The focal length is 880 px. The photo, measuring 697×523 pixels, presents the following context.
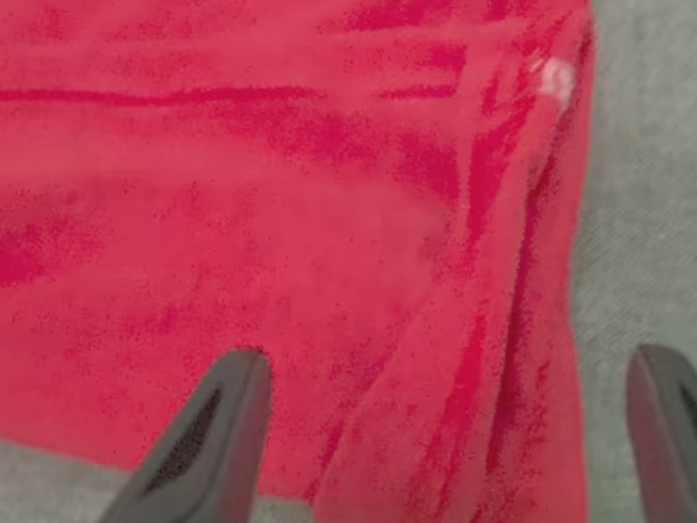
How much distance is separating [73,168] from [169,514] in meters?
0.101

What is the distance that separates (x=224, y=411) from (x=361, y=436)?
4.8 cm

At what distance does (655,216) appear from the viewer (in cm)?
15.7

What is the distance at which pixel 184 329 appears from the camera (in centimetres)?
15.6

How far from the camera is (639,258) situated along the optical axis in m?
0.155

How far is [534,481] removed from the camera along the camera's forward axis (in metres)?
0.138

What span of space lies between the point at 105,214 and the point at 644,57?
0.109 m

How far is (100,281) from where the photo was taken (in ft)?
0.531

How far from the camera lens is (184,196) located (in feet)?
0.537

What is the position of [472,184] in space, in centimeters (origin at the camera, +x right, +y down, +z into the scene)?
(2.1, -1.3, 15.0)

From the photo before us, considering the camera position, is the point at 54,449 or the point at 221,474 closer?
the point at 221,474

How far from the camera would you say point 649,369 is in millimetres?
95

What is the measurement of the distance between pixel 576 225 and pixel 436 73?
38 mm

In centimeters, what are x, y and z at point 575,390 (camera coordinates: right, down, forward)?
(3.7, 2.1, 14.1)

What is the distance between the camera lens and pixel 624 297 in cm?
15.3

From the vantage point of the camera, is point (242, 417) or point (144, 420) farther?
point (144, 420)

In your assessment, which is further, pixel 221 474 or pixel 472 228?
pixel 472 228

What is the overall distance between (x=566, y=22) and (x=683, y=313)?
0.190ft

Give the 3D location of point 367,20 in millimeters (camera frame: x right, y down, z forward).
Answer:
(4, -48, 171)

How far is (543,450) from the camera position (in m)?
0.138
